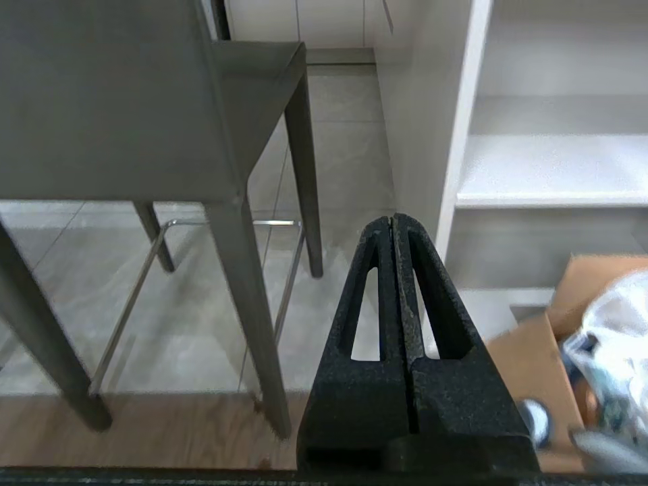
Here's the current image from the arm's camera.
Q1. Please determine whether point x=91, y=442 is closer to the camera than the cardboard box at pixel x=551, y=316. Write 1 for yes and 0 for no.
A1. 0

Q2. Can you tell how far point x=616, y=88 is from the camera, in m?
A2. 0.772 metres

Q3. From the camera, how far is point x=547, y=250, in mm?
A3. 954 millimetres

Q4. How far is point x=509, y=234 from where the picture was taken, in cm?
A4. 100.1 centimetres

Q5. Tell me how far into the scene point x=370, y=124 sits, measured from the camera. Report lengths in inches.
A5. 66.7 inches

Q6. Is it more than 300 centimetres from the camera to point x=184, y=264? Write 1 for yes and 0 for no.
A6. 0

